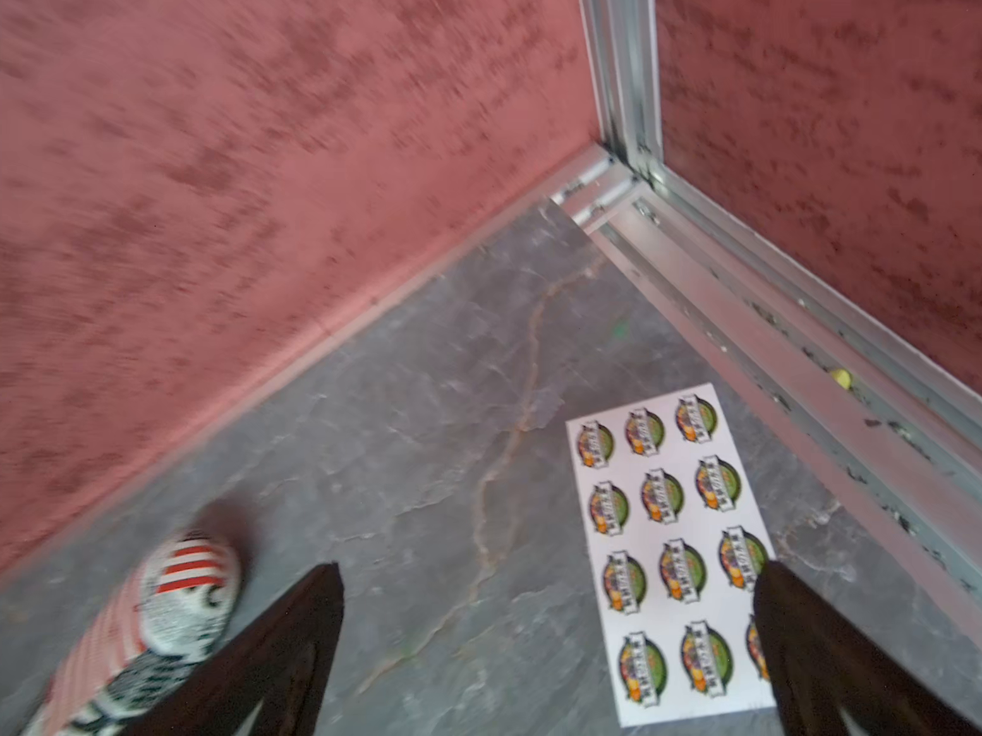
1. Tell the distance of the fingers tips to the sticker sheet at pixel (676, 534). [metres] Use a full sentence.
From the fingertips, the distance to the sticker sheet comes to 0.116 m.
